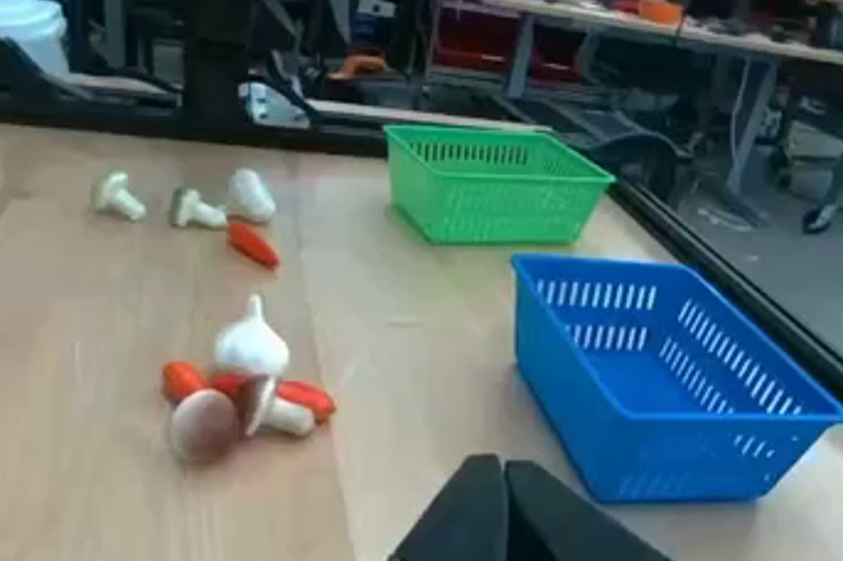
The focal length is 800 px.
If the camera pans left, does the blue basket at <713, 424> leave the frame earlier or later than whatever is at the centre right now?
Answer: earlier
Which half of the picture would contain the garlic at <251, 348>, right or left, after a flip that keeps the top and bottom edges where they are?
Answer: right
